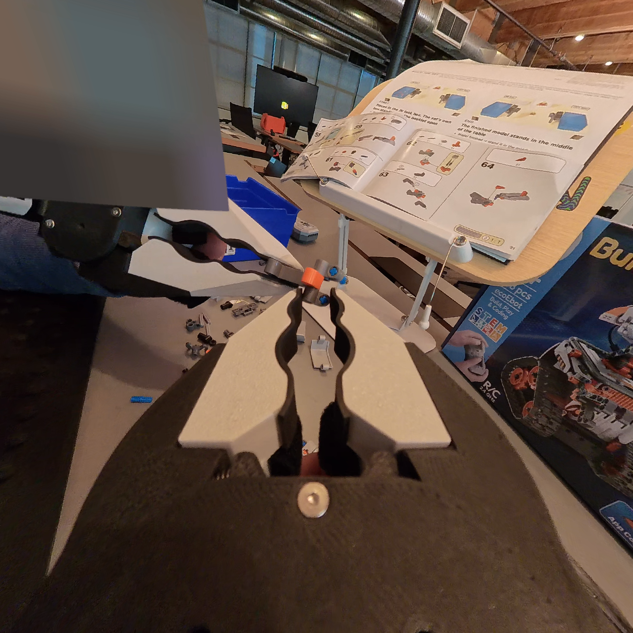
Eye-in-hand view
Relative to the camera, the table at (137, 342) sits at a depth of 11.5 in.
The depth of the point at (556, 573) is 1.7 in.
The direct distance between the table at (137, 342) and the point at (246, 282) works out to 8.3 in.
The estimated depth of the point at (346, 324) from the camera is 4.1 in.
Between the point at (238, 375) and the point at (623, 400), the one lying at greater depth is the point at (623, 400).
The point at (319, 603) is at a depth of 1.5 in.
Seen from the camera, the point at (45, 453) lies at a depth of 7.1 in.
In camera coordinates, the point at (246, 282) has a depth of 6.2 in.
